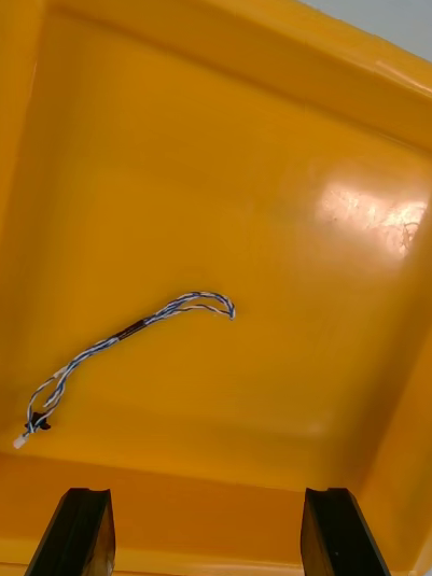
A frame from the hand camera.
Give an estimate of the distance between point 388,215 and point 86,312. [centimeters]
It comes to 21.0cm.
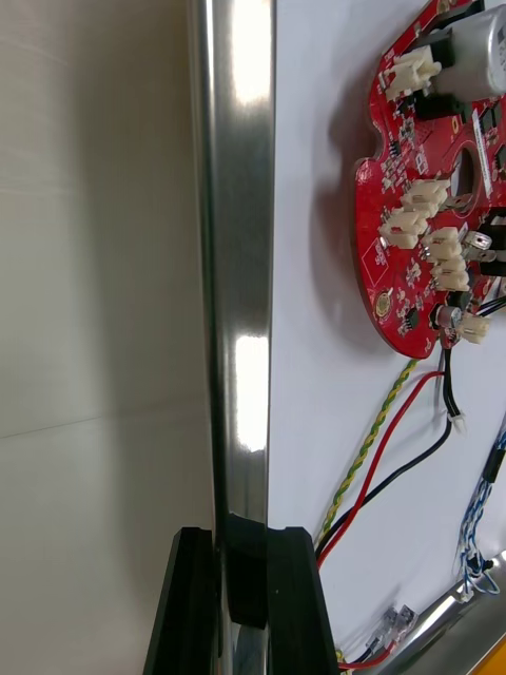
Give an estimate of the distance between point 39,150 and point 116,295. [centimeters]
It comes to 4.3cm.
